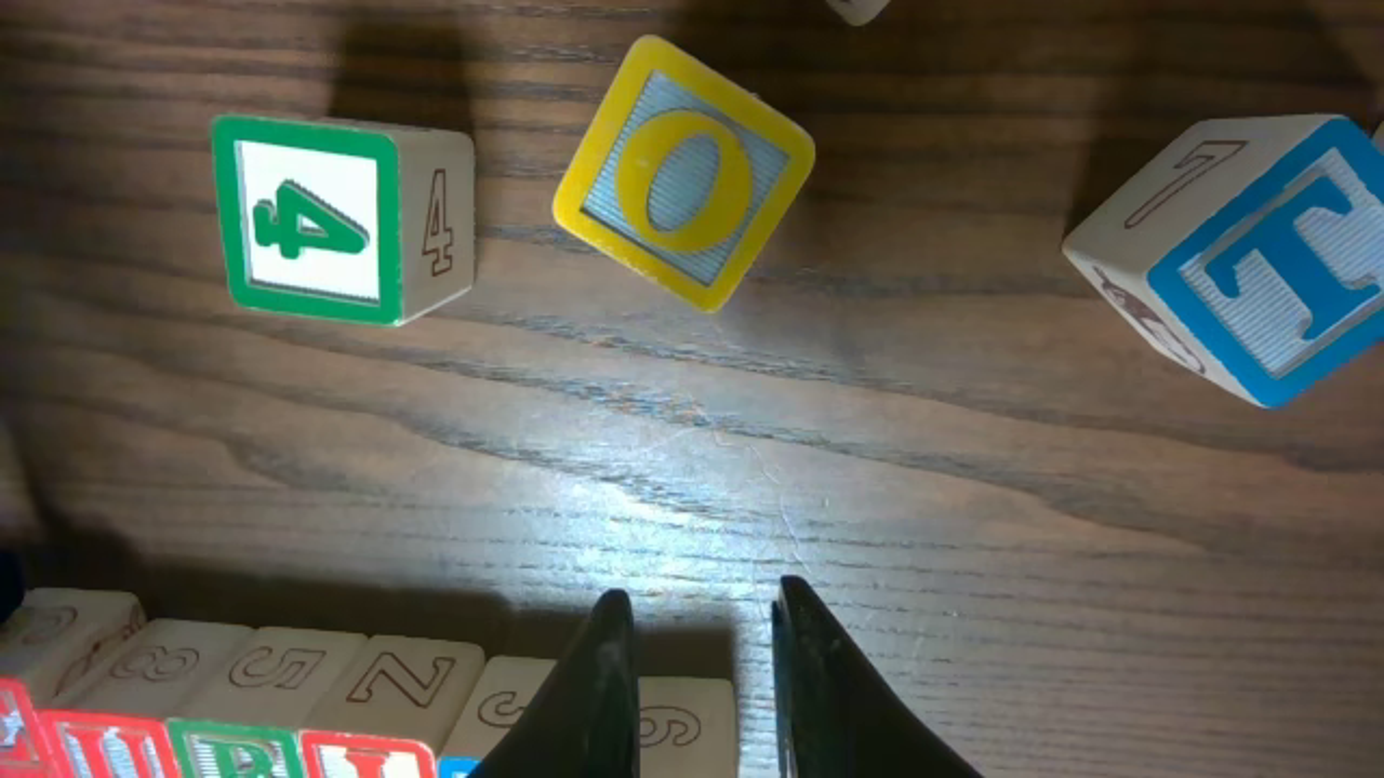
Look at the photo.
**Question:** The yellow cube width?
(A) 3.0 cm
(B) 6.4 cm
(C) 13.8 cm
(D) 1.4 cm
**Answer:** A

